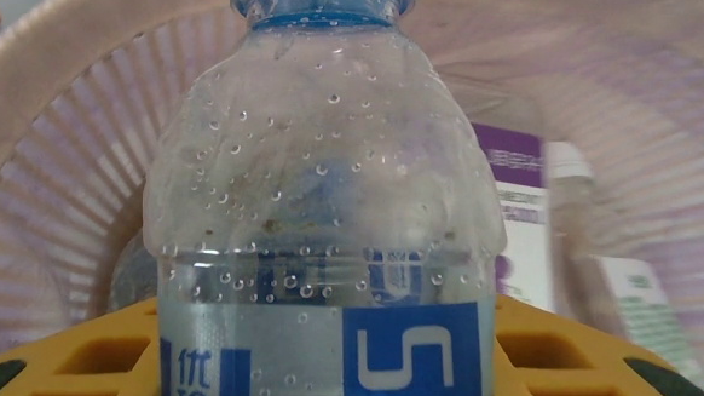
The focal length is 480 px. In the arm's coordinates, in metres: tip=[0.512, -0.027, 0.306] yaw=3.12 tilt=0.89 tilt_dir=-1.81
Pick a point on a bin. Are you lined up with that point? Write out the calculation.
Bin: pixel (40, 118)
Where the gripper would land if lowered straight down: (321, 307)
Gap right in the image ≈ -0.062 m
Gap up in the image ≈ 0.040 m
Image right, in the arm's axes = (cos(yaw), sin(yaw)) = (cos(3.12), sin(3.12)) = (-1.000, 0.022)
Image up, in the arm's axes = (-sin(yaw), cos(yaw)) = (-0.022, -1.000)
Move = gap right × image right + gap up × image up = -0.062 × (-1.000, 0.022) + 0.040 × (-0.022, -1.000) = (0.061, -0.041) m
New position = tip + move = (0.512, -0.027) + (0.061, -0.041) = (0.573, -0.068) m
Length of the move = √(0.061² + (-0.041)²) = 0.073 m
Lined up (within 0.02 m)? 0.073 ≥ 0.02, so no
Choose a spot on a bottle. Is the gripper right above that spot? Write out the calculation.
Bottle: pixel (323, 204)
Where the gripper would land if lowered straight down: (321, 307)
Gap right in the image ≈ -0.011 m
Gap up in the image ≈ 0.008 m
Image right, in the arm's axes = (cos(yaw), sin(yaw)) = (cos(3.12), sin(3.12)) = (-1.000, 0.022)
Image up, in the arm's axes = (-sin(yaw), cos(yaw)) = (-0.022, -1.000)
Move = gap right × image right + gap up × image up = -0.011 × (-1.000, 0.022) + 0.008 × (-0.022, -1.000) = (0.011, -0.008) m
New position = tip + move = (0.512, -0.027) + (0.011, -0.008) = (0.523, -0.035) m
Length of the move = √(0.011² + (-0.008)²) = 0.014 m
Lined up (within 0.02 m)? 0.014 < 0.02, so yes
